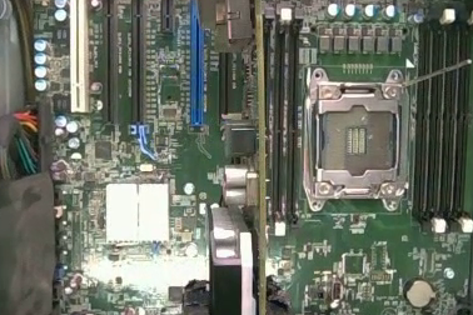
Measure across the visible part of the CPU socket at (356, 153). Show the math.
Real size ≈ 8.4 cm
Opposite edges: (356, 81), (356, 198)
Size in pixels = 198 − 81 = 117 px
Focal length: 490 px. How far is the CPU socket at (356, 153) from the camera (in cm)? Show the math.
Depth = focal length × real size / size in pixels = 490 × 8.4 / 117 = 35.2 cm
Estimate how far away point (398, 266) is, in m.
0.366
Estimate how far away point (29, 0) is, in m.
0.335
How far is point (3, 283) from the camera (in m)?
0.253
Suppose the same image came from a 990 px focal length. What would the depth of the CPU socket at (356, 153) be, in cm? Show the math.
Depth = focal length × real size / size in pixels = 990 × 8.4 / 117 = 71.1 cm
